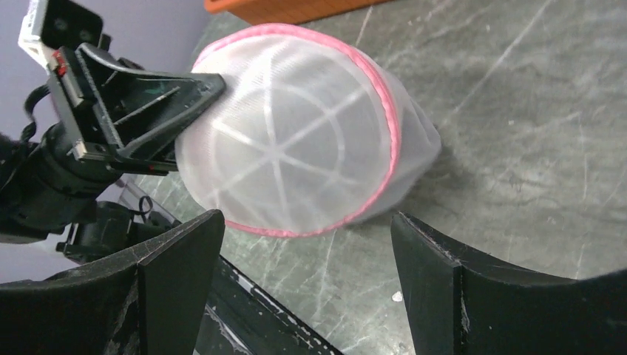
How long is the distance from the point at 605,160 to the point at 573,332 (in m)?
0.249

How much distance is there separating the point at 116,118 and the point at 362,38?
0.314m

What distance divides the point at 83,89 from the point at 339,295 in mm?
277

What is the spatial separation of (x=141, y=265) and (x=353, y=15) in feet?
1.459

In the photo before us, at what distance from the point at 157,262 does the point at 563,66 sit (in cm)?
32.3

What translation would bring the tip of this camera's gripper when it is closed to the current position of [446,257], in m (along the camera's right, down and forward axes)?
(0.040, 0.003, -0.063)

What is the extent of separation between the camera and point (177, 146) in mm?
222

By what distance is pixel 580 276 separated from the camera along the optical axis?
0.712ft

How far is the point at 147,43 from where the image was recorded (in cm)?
70.9

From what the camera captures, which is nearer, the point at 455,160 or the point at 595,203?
the point at 595,203

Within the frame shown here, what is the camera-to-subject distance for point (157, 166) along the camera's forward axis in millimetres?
233

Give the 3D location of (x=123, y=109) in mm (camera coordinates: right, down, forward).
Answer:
(-139, -48, 226)

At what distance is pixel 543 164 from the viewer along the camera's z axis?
25.0 centimetres

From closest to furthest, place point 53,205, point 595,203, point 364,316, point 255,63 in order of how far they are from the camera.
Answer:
1. point 255,63
2. point 595,203
3. point 53,205
4. point 364,316

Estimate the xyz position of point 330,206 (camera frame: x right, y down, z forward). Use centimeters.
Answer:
(0.8, 2.2, 23.0)

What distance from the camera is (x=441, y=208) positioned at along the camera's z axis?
28.9 centimetres

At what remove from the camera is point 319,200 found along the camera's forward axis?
0.227 metres

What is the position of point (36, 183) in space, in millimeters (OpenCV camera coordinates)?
(-211, 5, 237)

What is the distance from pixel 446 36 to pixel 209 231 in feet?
1.067

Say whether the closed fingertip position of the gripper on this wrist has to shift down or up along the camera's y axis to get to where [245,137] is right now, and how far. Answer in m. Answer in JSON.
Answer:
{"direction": "up", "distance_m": 0.043}

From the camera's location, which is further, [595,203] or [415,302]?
[595,203]

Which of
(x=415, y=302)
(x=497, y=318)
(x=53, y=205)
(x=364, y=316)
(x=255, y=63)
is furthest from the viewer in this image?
(x=364, y=316)

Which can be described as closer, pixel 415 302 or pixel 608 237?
pixel 415 302

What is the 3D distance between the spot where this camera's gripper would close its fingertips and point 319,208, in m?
0.081

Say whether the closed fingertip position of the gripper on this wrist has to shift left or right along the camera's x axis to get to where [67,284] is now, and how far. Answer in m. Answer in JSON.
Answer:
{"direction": "left", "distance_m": 0.044}

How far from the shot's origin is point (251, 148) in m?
0.210

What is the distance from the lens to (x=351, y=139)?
0.682 feet
